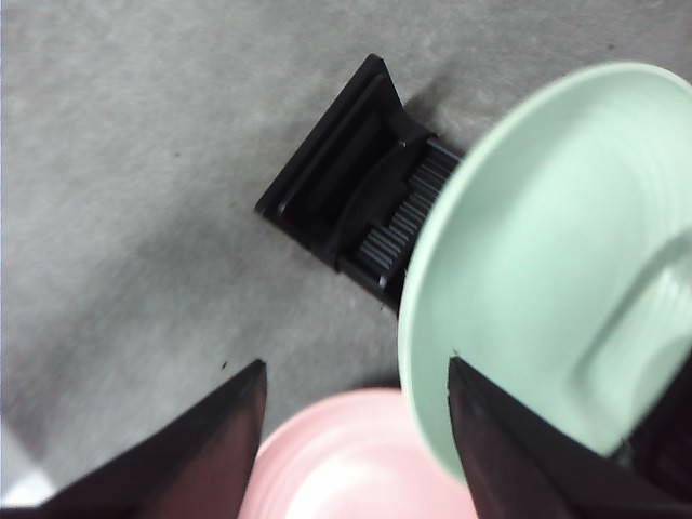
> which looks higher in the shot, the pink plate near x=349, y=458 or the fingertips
The fingertips.
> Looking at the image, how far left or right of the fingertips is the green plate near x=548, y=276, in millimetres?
Right: 96 mm.
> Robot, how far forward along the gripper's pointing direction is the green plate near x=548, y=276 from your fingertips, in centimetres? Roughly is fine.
12 cm.
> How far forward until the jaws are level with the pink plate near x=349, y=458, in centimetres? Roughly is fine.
14 cm.
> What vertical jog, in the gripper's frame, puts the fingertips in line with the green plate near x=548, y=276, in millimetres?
Down: 25 mm.
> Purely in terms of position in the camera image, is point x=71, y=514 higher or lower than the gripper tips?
Lower.
